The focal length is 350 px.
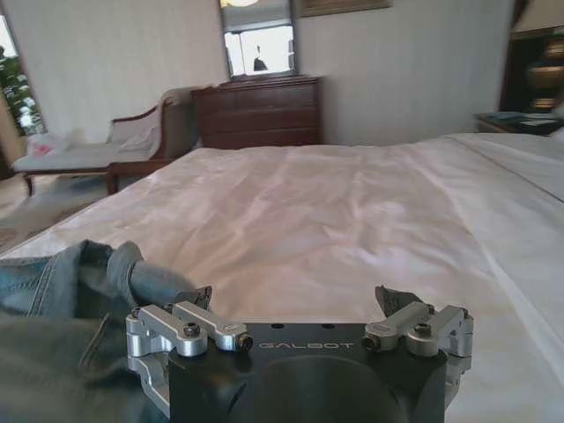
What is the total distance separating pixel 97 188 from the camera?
364.2 centimetres

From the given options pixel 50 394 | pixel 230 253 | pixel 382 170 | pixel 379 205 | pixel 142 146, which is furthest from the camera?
pixel 142 146

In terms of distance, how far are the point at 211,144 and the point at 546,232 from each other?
2.98 metres

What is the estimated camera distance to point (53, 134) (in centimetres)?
362.7

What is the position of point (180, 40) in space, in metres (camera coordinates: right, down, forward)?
(-0.979, -1.731, 3.446)

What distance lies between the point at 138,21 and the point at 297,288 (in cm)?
378.9

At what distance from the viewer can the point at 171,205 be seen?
1.03 meters

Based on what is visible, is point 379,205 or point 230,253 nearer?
point 230,253

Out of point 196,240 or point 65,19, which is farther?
point 65,19

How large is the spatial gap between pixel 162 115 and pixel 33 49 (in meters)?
2.07

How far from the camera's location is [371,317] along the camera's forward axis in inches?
20.12

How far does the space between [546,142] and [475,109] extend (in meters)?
2.38

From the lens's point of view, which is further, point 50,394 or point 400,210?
point 400,210

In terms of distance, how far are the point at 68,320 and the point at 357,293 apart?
41.3cm

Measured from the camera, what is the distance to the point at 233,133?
3.20m

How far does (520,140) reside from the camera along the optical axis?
115.6 centimetres

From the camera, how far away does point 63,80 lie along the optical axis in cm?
382.8

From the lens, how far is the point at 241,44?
3.32 m

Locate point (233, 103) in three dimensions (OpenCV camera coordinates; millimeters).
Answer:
(-394, -986, 3102)

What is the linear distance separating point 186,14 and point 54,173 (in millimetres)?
2062

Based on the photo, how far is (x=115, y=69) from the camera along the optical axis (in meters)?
3.67

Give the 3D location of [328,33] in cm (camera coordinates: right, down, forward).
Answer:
(47.1, -167.0, 319.6)

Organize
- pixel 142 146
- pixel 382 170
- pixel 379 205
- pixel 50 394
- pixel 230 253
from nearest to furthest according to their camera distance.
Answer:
1. pixel 50 394
2. pixel 230 253
3. pixel 379 205
4. pixel 382 170
5. pixel 142 146
